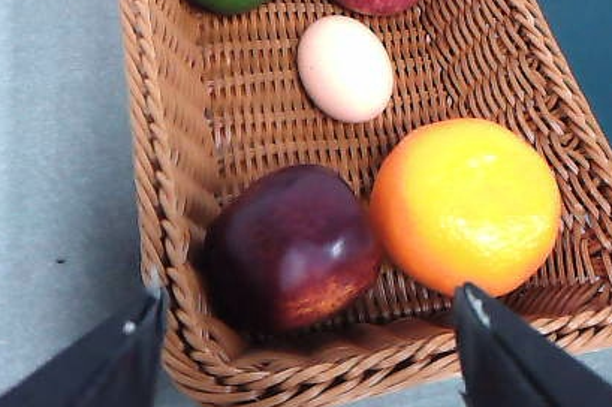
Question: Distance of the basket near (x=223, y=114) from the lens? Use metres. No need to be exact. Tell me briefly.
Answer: Looks like 0.34 m.

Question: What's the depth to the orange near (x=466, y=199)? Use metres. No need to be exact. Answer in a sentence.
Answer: I'd say 0.26 m.

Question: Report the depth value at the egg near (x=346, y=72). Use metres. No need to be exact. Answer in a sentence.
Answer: It's about 0.32 m away.

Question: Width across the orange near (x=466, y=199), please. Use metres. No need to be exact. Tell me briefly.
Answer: Close to 0.07 m.

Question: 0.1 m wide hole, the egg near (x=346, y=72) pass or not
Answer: yes

